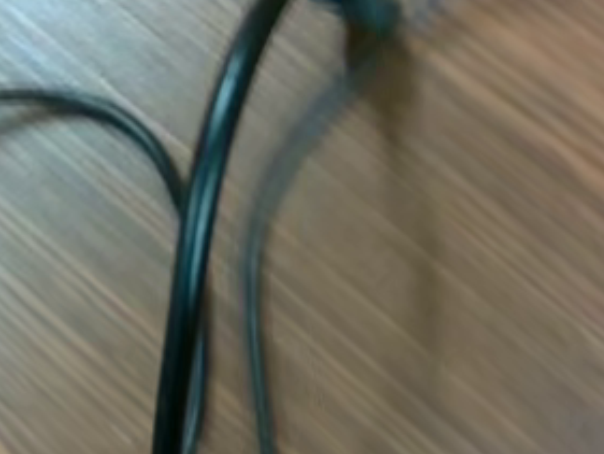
> Is the gap between the camera and the surface at (531, 119) smaller than 35 centimetres? Answer yes or no.
Yes
> What's the depth to the surface at (114, 302)?
In camera coordinates, the surface at (114, 302) has a depth of 14.8 centimetres.
> How much distance separates the camera from the surface at (409, 235)?
The distance from the camera to the surface at (409, 235) is 15.1 centimetres.
> distance from camera to the surface at (562, 418)?
As far as I can tell, the surface at (562, 418) is 14.9 centimetres from the camera.
> Tell me how far it is between the surface at (357, 166) and the surface at (114, 302).
A straight line from the surface at (357, 166) to the surface at (114, 302) would be 5.9 centimetres long.
> Please tell me the depth of the surface at (235, 214) as seen from the camera.
Looking through the camera, the surface at (235, 214) is about 15.0 centimetres away.
